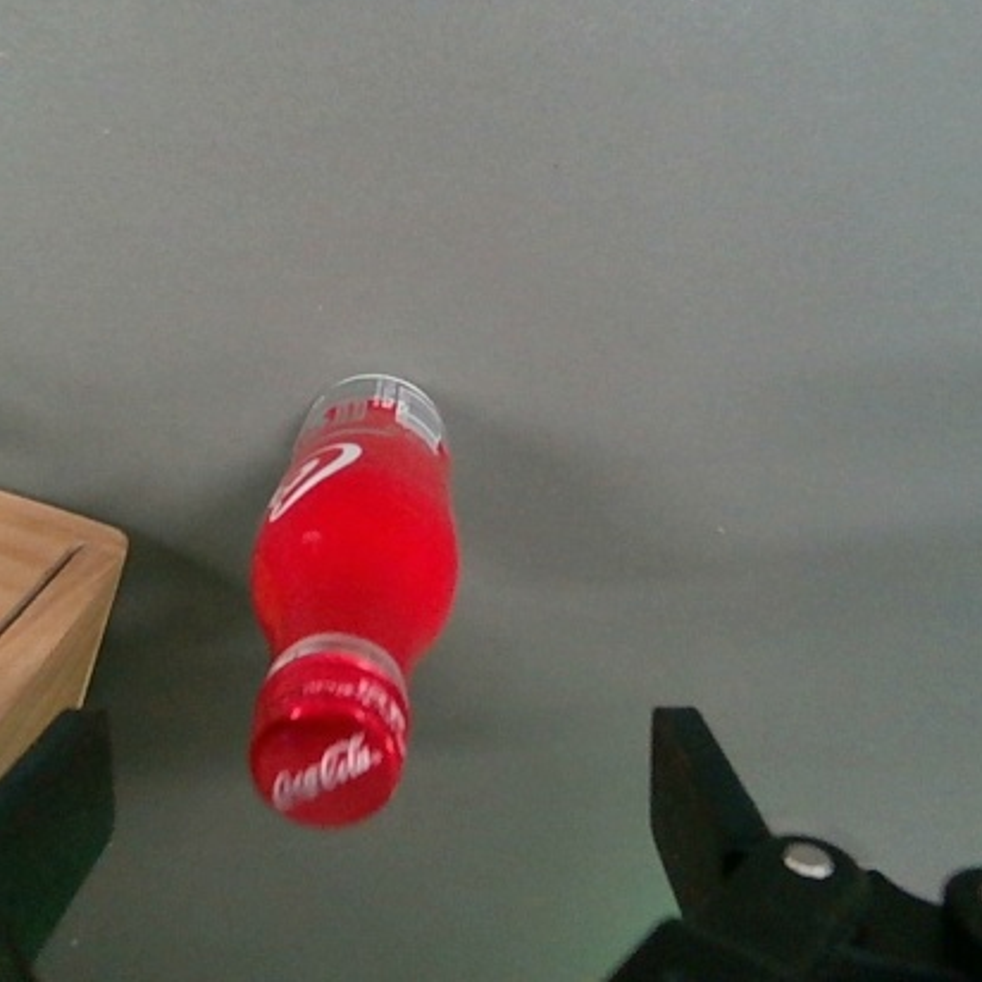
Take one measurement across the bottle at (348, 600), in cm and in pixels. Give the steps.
Actual size ≈ 4.4 cm
Edges: (253, 600), (451, 600)
Size in pixels = 451 - 253 = 198 px
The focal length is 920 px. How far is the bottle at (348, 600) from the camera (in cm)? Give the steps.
Distance from the camera = focal length × actual size / size in pixels = 920 × 4.4 / 198 = 20.4 cm
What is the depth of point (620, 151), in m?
0.311
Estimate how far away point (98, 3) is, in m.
0.291
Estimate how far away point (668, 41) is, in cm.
30.2
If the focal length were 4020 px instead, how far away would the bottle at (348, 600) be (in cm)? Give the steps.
Distance from the camera = focal length × actual size / size in pixels = 4020 × 4.4 / 198 = 89.3 cm
